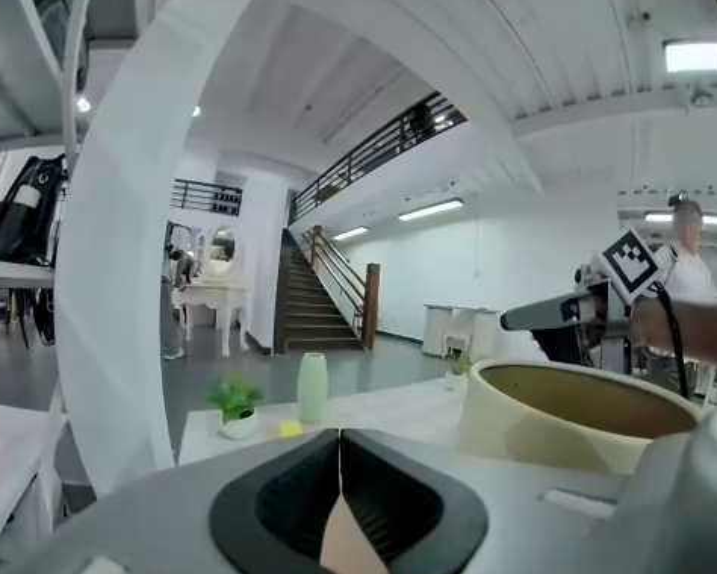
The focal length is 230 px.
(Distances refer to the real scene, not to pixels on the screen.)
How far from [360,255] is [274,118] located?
4.380m

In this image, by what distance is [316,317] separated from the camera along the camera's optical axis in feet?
11.626

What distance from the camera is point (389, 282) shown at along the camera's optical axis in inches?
186.12

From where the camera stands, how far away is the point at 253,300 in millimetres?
2994

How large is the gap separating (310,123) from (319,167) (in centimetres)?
123.7

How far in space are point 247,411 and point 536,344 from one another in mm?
3363

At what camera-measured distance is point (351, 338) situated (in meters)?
3.428

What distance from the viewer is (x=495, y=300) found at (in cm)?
305.3

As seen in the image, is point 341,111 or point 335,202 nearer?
point 335,202

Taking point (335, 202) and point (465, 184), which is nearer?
point (465, 184)

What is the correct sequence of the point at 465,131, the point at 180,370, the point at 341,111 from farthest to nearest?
the point at 341,111 > the point at 465,131 > the point at 180,370

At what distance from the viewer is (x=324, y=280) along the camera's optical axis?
485.3 cm

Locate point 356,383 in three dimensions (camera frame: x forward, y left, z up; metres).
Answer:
(1.932, 0.012, -0.871)

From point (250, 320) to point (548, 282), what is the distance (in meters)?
4.075

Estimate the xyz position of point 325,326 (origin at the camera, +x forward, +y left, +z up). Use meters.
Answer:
(3.393, 0.493, -0.595)

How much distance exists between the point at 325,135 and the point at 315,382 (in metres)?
7.449

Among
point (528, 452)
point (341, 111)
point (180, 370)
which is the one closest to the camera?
point (528, 452)

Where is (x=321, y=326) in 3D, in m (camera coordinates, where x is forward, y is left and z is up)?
(3.329, 0.553, -0.585)

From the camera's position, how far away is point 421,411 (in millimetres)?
446

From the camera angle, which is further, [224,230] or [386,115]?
[386,115]

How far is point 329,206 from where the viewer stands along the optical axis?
4617 millimetres

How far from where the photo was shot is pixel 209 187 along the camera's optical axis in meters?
5.107

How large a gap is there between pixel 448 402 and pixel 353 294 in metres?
3.625
